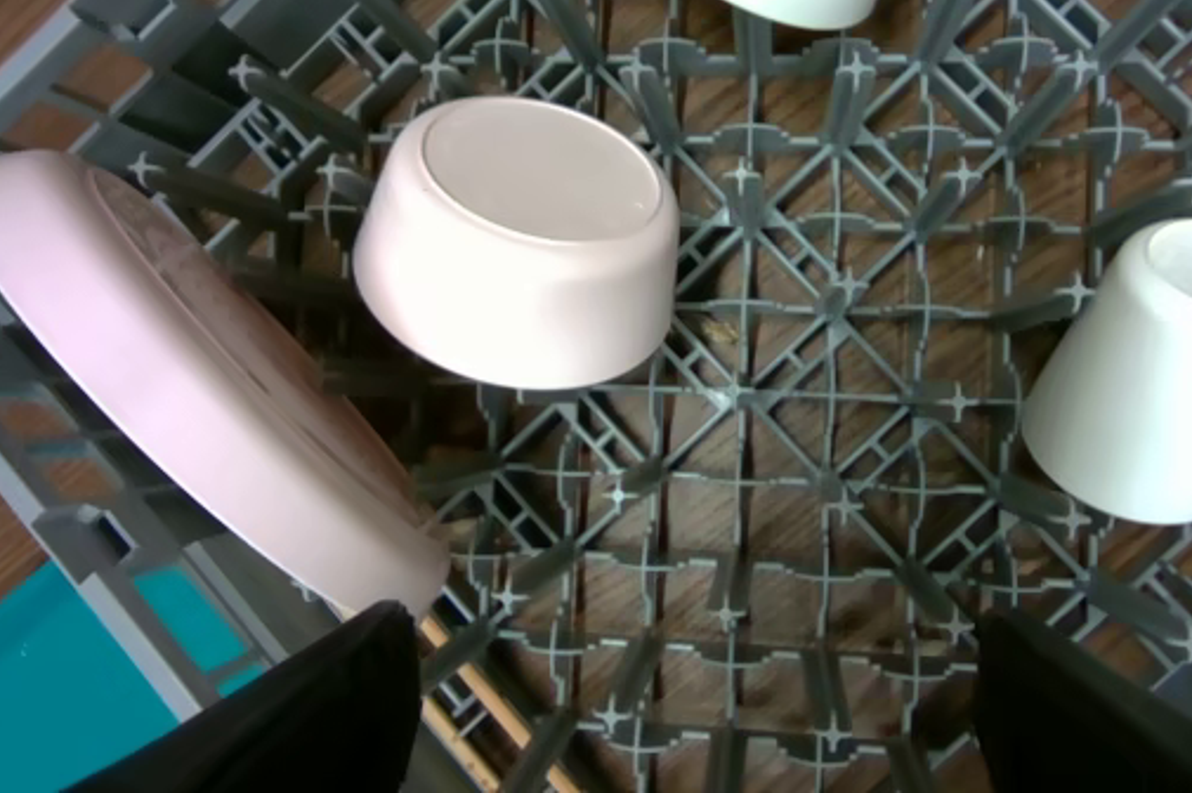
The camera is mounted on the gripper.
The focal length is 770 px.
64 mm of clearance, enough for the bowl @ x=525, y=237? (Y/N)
N
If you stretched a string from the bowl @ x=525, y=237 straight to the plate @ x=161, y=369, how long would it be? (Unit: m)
0.100
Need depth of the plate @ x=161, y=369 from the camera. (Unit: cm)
16.5
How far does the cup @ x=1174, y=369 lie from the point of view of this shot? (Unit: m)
0.228
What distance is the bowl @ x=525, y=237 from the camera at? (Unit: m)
0.231
